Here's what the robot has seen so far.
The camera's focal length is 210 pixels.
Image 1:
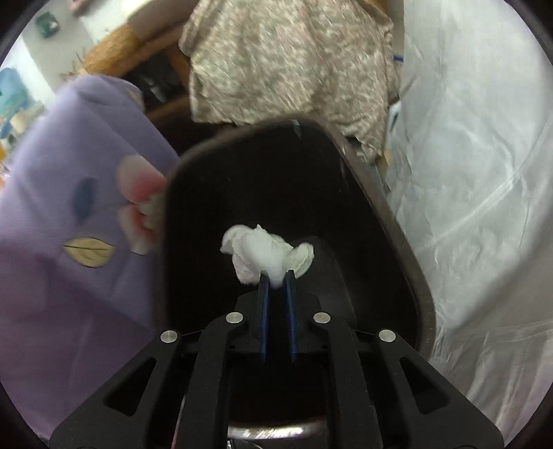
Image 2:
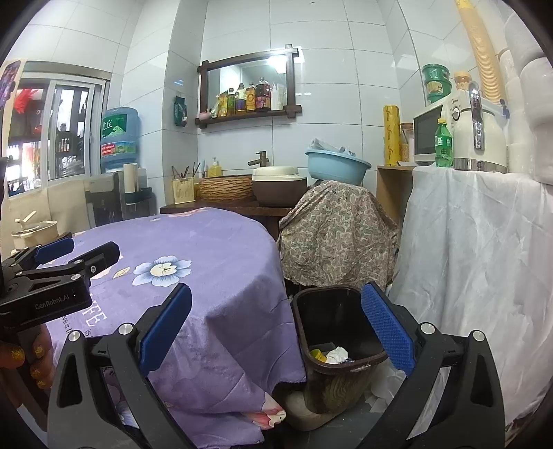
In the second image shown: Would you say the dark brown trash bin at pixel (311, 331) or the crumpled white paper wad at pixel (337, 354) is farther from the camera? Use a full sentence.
Of the pair the dark brown trash bin at pixel (311, 331) and the crumpled white paper wad at pixel (337, 354), the one farther out is the dark brown trash bin.

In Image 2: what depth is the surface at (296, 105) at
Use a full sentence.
The distance between the lens and the surface at (296, 105) is 121.9 cm.

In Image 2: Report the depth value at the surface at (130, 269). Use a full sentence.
Measured from the camera, the surface at (130, 269) is 37.6 cm away.

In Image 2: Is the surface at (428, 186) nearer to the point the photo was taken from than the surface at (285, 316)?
No

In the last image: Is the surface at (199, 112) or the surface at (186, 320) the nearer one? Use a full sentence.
Of the surface at (199, 112) and the surface at (186, 320), the one in front from the camera's view is the surface at (186, 320).

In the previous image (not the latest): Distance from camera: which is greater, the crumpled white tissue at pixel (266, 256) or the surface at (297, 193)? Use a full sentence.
Ranking the crumpled white tissue at pixel (266, 256) and the surface at (297, 193) by depth, the farther comes out as the surface at (297, 193).

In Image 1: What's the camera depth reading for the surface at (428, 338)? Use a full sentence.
Looking through the camera, the surface at (428, 338) is about 9.4 cm away.

